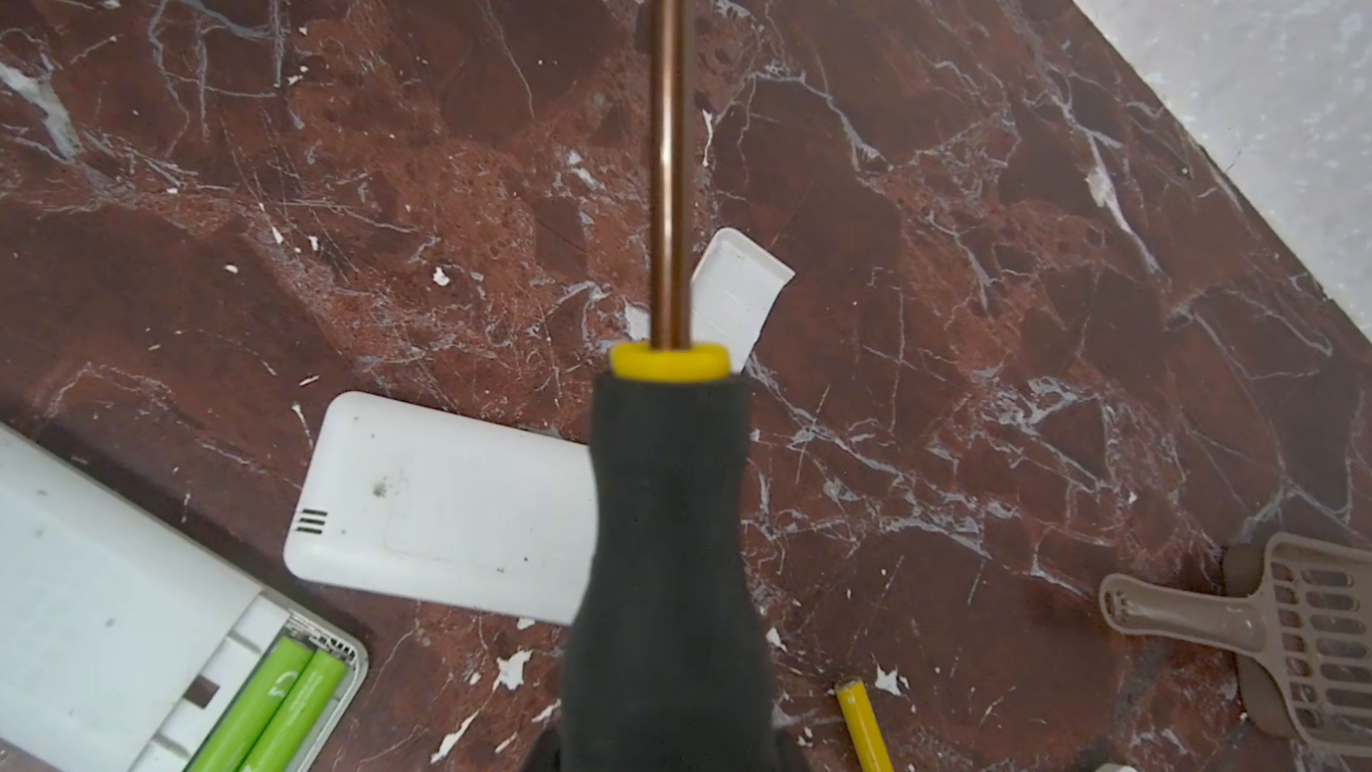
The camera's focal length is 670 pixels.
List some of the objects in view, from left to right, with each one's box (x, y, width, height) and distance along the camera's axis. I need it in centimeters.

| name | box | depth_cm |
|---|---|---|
| white plastic battery cover | [284, 392, 313, 232] | 20.1 |
| white plastic battery cover | [626, 228, 168, 144] | 27.4 |

